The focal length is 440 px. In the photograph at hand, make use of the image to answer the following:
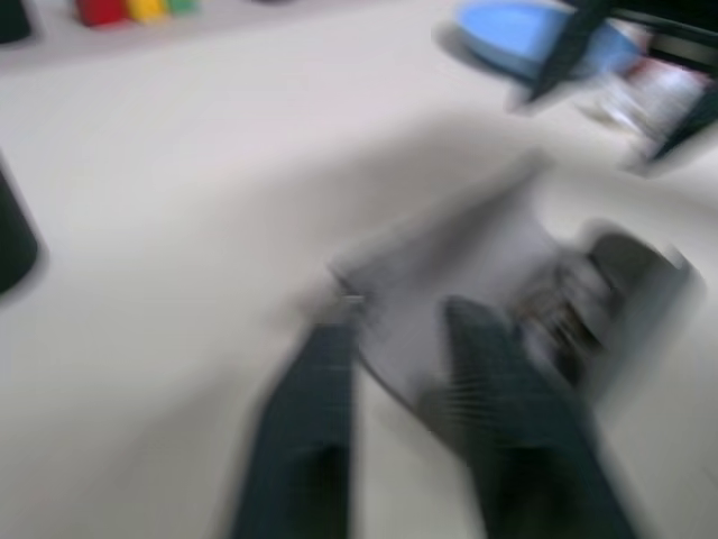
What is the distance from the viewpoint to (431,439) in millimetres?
157

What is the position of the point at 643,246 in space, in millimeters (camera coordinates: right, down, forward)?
(142, -12, 221)

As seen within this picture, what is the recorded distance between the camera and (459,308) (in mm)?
90

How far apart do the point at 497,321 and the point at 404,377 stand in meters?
0.101

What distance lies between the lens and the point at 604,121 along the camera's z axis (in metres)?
0.356

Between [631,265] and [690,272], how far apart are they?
1.48 inches

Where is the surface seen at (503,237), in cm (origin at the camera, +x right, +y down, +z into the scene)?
(7.8, -1.8, 24.2)

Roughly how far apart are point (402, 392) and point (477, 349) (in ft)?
0.346

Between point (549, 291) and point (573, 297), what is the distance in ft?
0.036

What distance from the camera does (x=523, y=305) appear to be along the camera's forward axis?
202 mm

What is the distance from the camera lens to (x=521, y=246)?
0.785 ft

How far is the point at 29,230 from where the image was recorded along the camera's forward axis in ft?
0.685

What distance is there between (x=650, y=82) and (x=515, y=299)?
0.346 m

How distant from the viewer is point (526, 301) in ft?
0.671

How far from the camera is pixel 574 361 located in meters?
0.184

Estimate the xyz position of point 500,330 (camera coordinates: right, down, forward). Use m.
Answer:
(0.026, 0.011, 0.080)

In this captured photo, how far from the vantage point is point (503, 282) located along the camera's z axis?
0.724 feet
